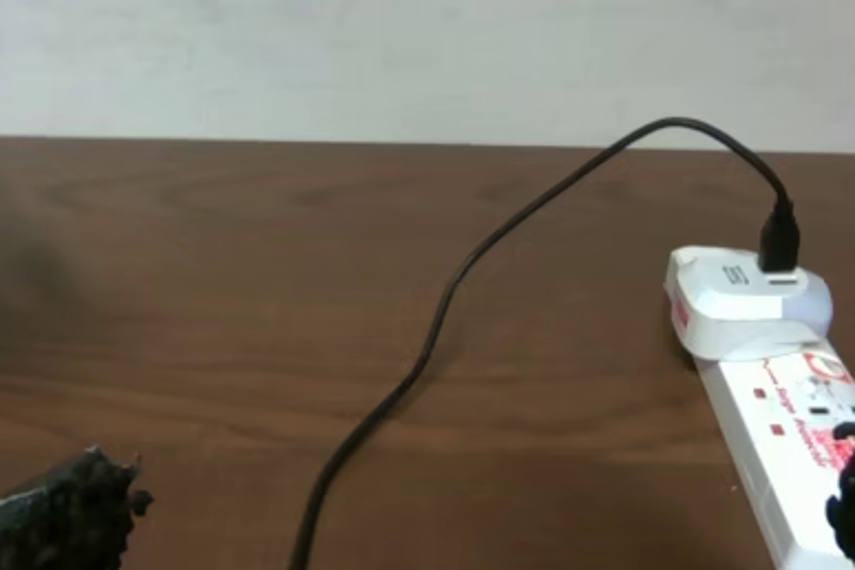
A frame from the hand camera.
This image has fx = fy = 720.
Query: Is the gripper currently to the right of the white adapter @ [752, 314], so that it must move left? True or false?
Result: False.
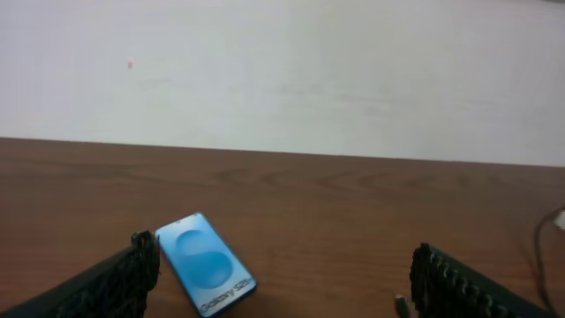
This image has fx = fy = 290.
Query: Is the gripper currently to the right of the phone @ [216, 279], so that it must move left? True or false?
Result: True.
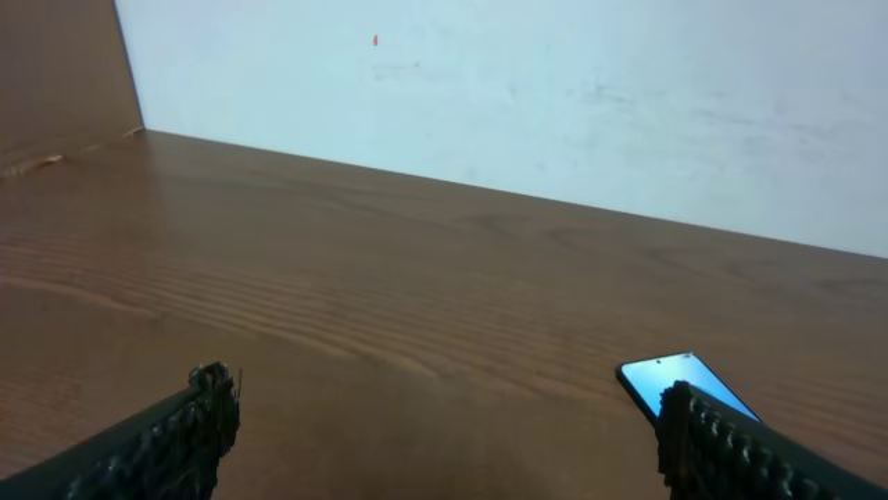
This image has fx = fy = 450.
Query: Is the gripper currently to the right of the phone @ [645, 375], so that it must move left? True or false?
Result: False.
